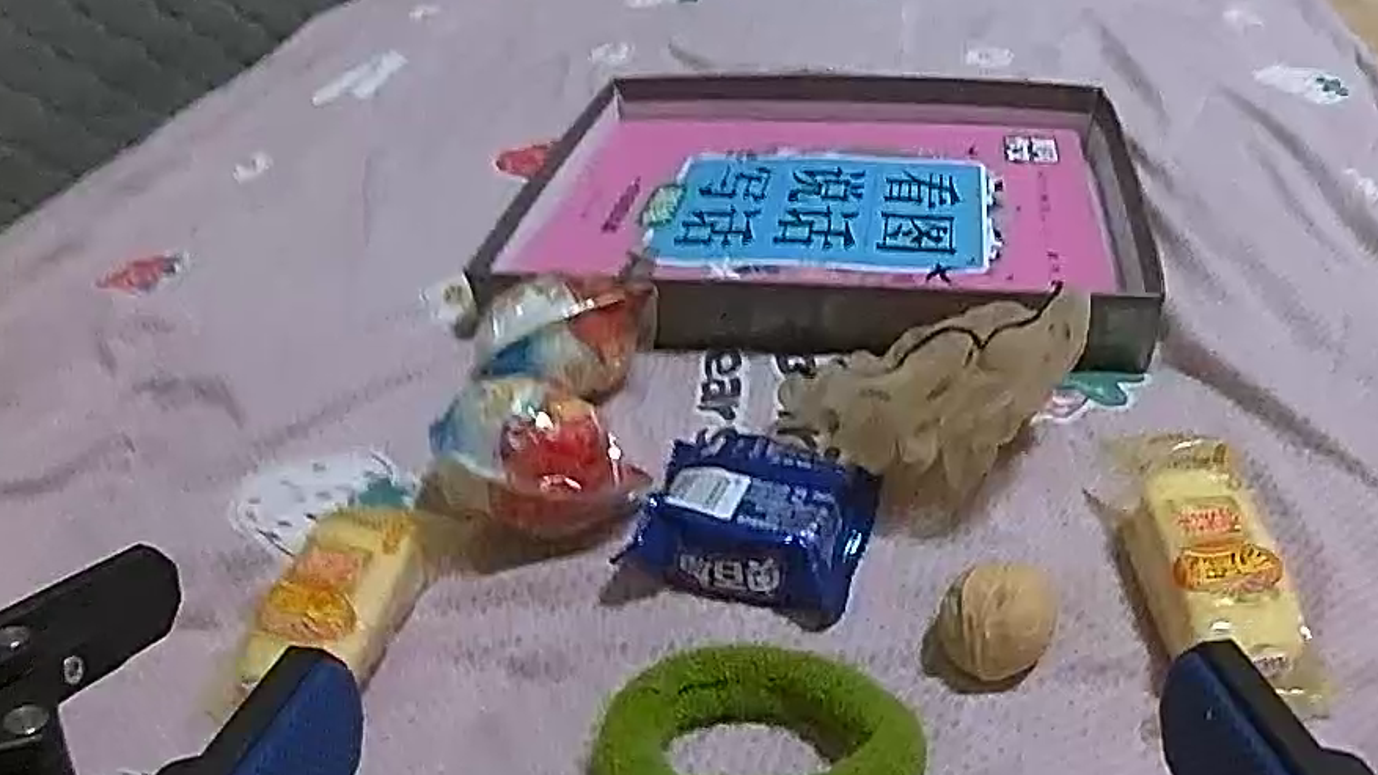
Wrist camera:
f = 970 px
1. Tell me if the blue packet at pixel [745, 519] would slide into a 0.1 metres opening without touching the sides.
Yes
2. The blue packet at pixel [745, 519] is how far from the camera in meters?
0.288 metres
